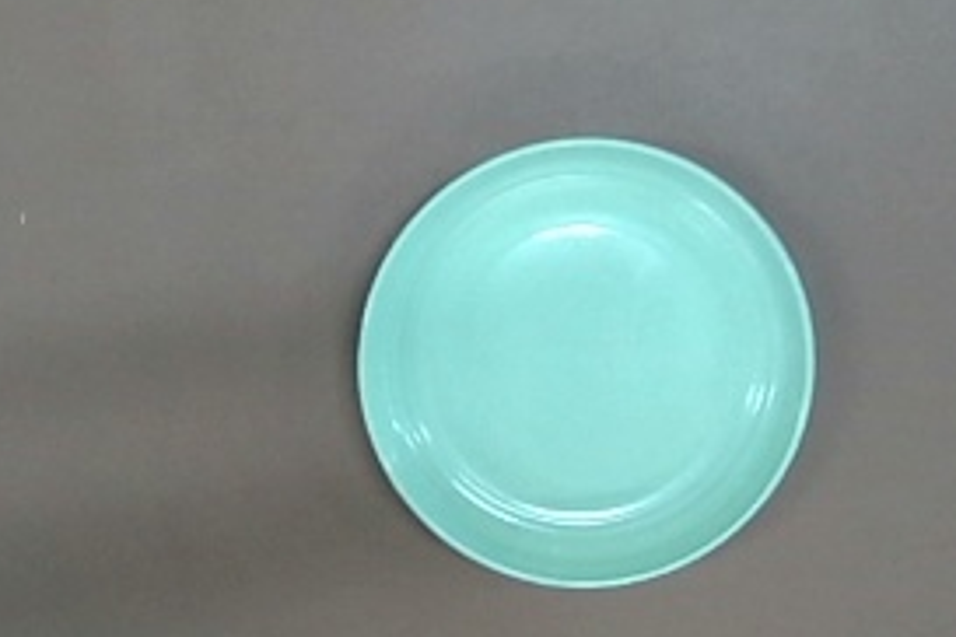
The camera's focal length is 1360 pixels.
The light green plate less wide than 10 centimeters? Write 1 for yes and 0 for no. 0
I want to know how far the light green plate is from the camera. It's 60.9 centimeters away.
